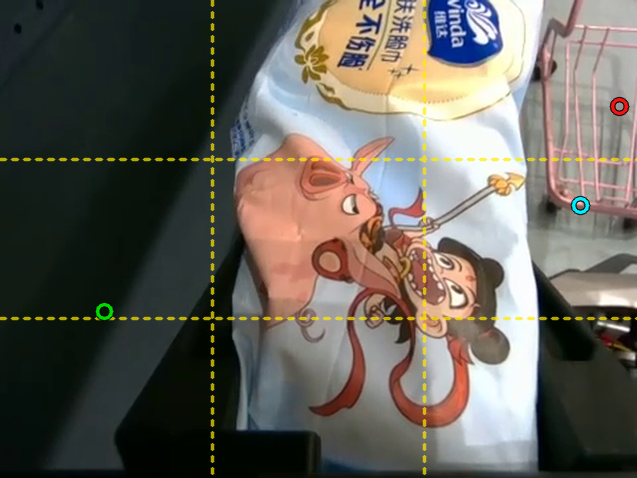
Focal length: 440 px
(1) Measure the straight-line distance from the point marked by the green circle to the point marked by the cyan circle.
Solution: 1.250 m
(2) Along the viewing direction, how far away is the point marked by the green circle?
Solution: 0.208 m
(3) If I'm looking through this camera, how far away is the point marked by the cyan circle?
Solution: 1.148 m
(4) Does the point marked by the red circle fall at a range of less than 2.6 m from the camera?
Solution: Yes
